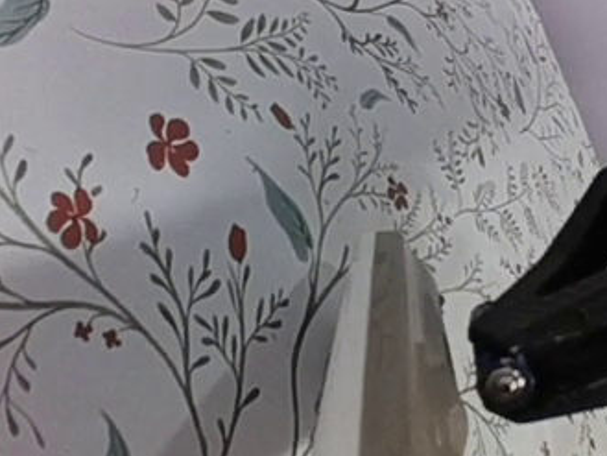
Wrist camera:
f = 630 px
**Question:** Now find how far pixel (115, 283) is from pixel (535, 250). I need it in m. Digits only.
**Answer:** 0.272

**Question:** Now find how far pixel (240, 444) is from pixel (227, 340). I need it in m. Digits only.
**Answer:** 0.024

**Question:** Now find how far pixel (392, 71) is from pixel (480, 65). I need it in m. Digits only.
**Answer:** 0.130

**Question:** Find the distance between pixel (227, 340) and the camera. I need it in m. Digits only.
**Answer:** 0.145

